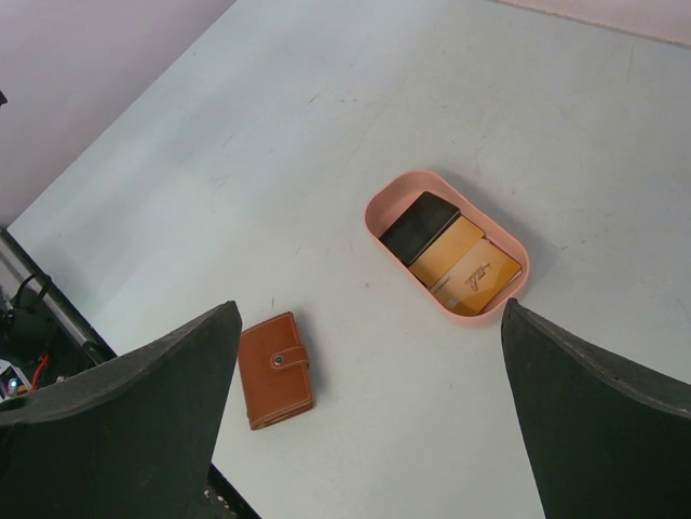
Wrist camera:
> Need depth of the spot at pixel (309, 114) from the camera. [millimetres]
677 millimeters.
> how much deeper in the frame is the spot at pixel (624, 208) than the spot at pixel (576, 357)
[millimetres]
375 millimeters.
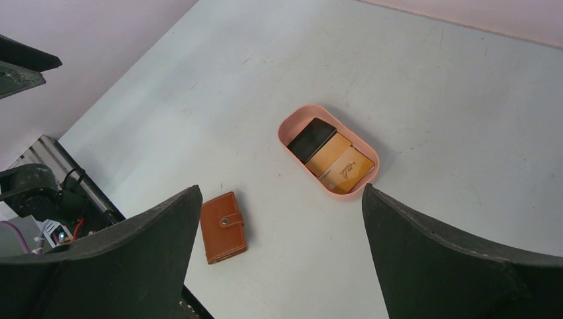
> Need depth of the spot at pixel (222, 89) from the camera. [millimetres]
662 millimeters.
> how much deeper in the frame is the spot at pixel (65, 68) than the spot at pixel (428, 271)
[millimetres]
649 millimeters.
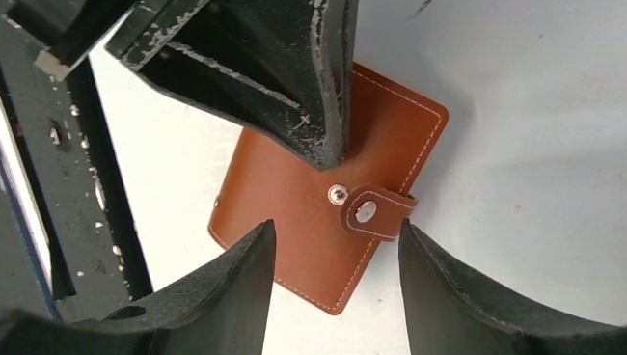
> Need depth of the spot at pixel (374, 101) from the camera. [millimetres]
162 millimeters.
